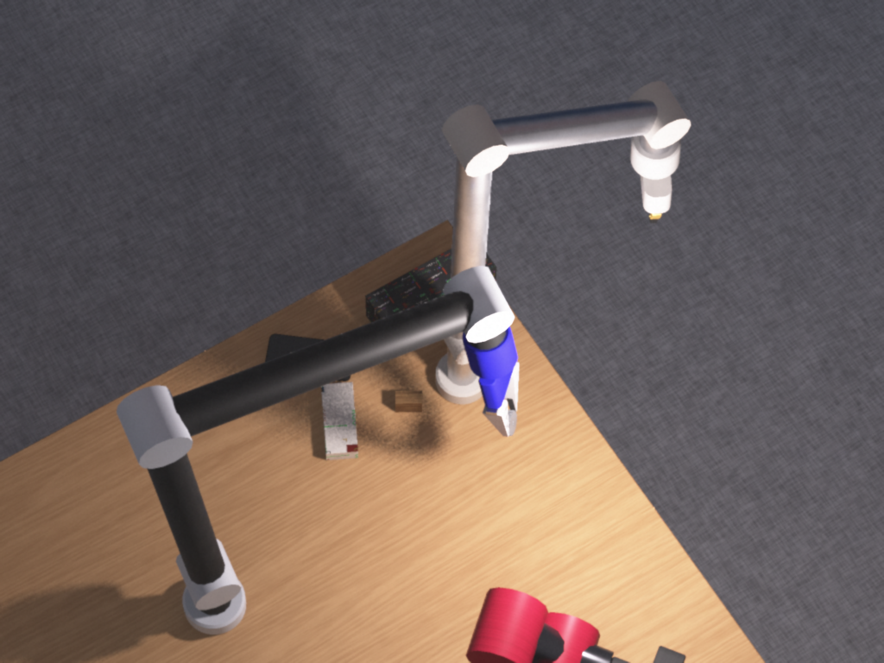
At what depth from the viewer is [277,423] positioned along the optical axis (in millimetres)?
3714

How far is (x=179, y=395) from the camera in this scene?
2.96 metres

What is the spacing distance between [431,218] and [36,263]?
2.752 ft

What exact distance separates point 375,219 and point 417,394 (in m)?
1.28

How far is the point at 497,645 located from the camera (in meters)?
3.24

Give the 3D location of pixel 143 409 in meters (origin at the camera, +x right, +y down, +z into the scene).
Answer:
(-0.376, 0.099, 2.920)

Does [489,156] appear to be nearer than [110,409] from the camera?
Yes

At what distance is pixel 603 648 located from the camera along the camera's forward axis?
3345mm

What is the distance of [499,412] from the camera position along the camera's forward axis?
11.042 feet

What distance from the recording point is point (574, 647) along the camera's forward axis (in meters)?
3.32

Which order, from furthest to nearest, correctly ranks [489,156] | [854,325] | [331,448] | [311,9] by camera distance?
[311,9], [854,325], [331,448], [489,156]

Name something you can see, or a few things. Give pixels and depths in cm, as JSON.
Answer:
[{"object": "box", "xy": [339, 421], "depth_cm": 368.7}]

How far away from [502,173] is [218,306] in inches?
26.84

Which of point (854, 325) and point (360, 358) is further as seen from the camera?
point (854, 325)

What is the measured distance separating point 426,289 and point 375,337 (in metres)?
0.64

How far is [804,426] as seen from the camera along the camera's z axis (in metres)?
4.73

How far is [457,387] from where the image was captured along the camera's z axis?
3708mm

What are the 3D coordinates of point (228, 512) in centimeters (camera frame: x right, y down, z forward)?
(-33.6, 28.5, 364.4)
